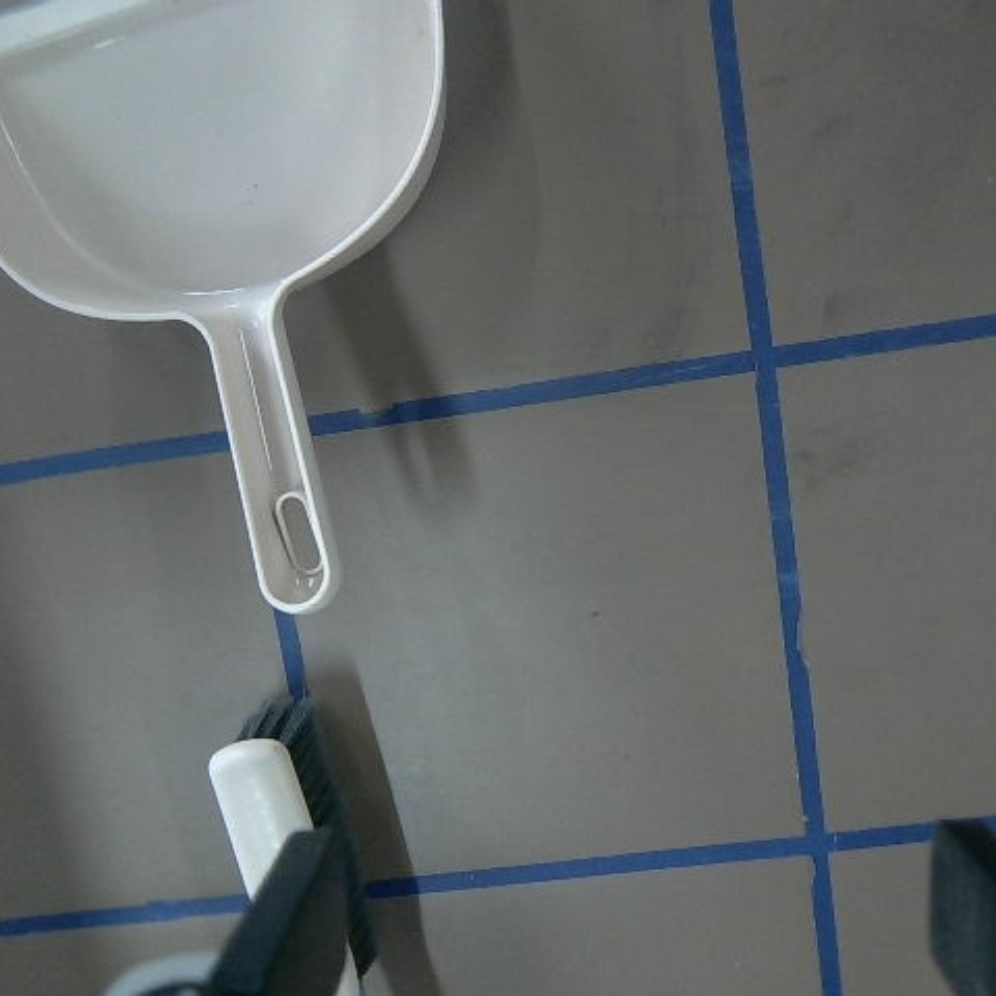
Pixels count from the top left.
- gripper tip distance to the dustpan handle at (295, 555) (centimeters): 25.1
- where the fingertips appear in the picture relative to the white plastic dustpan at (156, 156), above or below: below
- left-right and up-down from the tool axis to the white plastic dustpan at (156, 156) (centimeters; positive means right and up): [-19.9, 18.9]
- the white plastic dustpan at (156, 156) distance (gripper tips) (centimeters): 40.6
